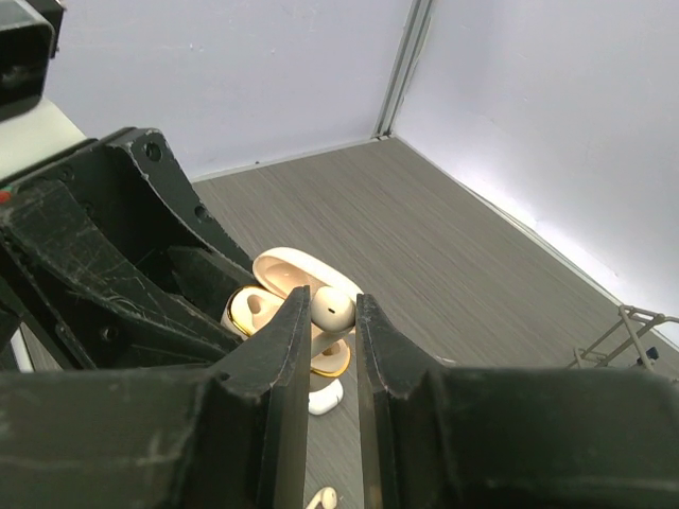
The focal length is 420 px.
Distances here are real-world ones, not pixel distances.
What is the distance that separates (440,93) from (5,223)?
0.828 meters

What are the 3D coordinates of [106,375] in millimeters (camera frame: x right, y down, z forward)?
(-19, 10, 34)

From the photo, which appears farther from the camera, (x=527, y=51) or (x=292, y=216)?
(x=527, y=51)

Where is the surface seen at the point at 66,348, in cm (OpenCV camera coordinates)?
(-10.6, 3.6, 15.9)

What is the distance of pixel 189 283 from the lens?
0.622 ft

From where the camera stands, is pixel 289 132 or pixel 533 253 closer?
pixel 533 253

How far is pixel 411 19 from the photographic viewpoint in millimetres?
782

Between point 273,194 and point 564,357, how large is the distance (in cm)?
47.2

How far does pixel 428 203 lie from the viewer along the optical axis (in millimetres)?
728

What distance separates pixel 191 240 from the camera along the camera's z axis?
0.175 m

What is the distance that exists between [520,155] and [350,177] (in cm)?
30.6

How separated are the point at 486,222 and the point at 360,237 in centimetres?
24.9

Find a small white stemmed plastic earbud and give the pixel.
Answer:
(326, 398)

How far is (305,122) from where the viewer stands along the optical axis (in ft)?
2.595

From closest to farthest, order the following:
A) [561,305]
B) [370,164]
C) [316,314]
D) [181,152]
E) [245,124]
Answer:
[316,314] < [561,305] < [181,152] < [245,124] < [370,164]

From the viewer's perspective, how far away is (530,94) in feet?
2.264

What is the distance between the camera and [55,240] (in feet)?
0.432

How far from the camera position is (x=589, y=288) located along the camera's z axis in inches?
25.64
